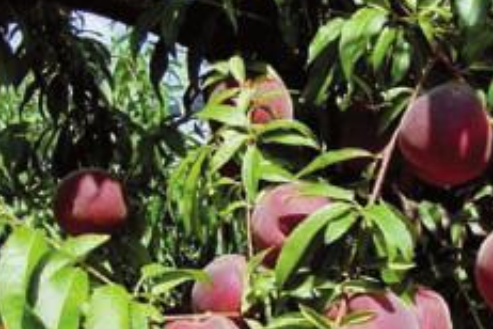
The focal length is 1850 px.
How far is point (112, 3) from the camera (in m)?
1.689
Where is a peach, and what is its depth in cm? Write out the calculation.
Position in the image: (447, 135)
Edges: (442, 186), (453, 82)
Apparent span = sqrt((453 - 442)^2 + (186 - 82)^2) = 105 px
Actual span: about 7.9 cm
Depth = focal length * actual span / apparent span = 1850 * 7.9 / 105 = 139.2 cm
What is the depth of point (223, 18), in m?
1.668
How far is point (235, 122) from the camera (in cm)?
147.4
